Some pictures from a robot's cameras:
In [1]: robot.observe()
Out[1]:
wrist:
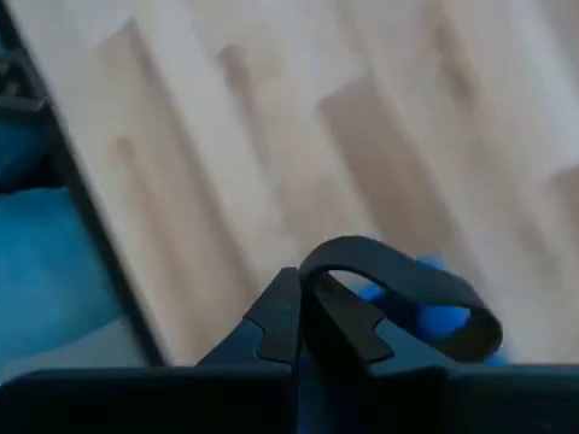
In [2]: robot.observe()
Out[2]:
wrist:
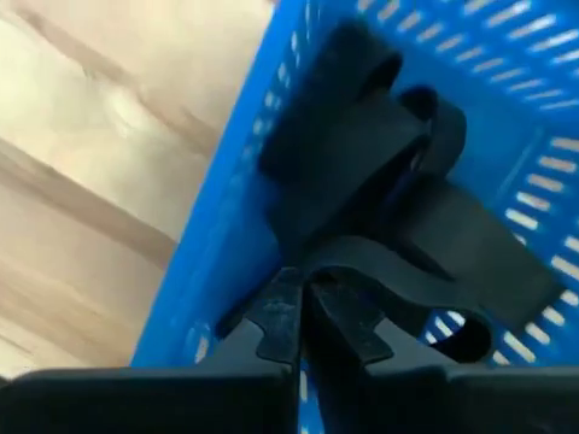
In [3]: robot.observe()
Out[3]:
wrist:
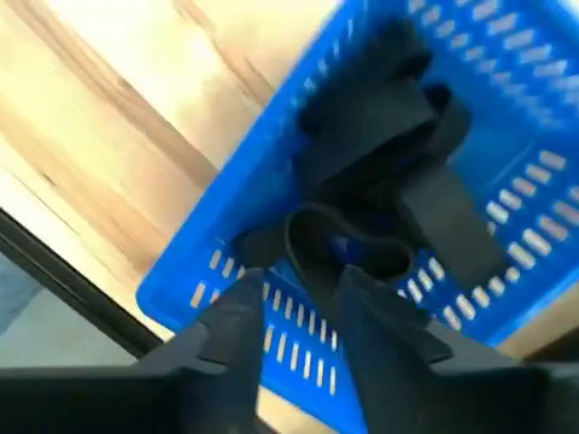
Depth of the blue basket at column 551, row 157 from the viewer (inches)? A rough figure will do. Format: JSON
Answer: {"value_in": 6}
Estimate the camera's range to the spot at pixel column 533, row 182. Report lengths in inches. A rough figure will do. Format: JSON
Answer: {"value_in": 6}
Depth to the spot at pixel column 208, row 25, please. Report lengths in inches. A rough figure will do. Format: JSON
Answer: {"value_in": 6}
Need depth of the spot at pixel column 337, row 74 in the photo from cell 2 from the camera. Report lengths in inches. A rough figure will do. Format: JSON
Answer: {"value_in": 4}
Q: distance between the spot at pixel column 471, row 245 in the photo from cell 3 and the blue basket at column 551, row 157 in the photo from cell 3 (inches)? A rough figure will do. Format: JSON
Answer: {"value_in": 2}
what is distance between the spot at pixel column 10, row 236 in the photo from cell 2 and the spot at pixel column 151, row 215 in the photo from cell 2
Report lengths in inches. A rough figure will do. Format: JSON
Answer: {"value_in": 2}
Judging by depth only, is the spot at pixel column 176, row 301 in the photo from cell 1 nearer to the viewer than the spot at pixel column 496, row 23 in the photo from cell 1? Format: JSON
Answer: {"value": false}
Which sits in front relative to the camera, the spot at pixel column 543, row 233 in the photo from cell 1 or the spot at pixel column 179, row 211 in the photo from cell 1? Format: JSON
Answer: {"value": "spot at pixel column 543, row 233 in the photo from cell 1"}
